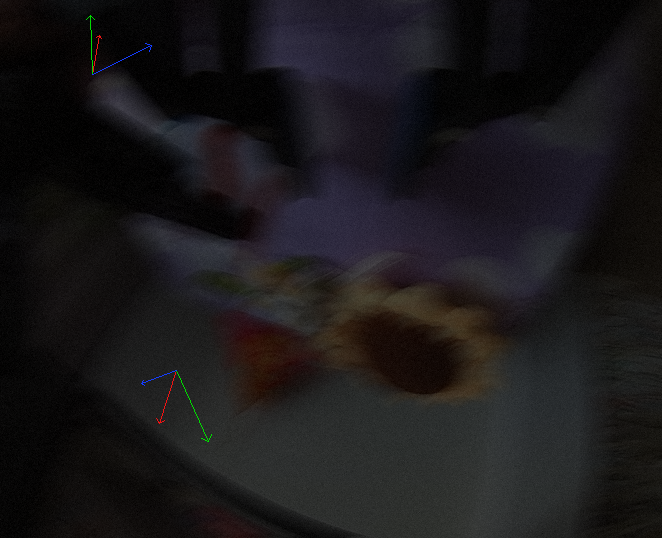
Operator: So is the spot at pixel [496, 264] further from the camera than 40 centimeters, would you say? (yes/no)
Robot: no
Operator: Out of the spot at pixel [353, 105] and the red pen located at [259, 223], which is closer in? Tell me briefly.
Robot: The red pen located at [259, 223], it seems.
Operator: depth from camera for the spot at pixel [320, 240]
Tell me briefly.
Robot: Roughly 30.7 centimeters from the viewpoint.
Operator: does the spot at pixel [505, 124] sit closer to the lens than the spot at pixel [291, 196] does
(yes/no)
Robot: yes
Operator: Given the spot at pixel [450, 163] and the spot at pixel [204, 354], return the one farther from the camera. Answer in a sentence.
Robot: I'd go with the spot at pixel [204, 354].
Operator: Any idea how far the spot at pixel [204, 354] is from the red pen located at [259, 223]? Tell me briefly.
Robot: ~65.9 centimeters
